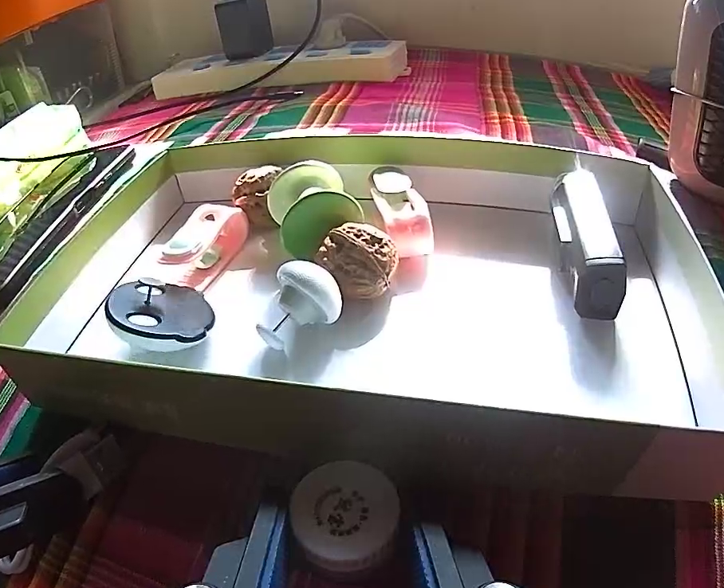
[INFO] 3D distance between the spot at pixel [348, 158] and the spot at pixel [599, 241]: 4.8 in
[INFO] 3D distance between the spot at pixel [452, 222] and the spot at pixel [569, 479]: 5.3 in
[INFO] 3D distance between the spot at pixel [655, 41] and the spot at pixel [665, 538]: 21.1 in
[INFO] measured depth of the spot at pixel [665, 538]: 4.2 in
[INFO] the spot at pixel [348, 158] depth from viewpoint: 9.1 in
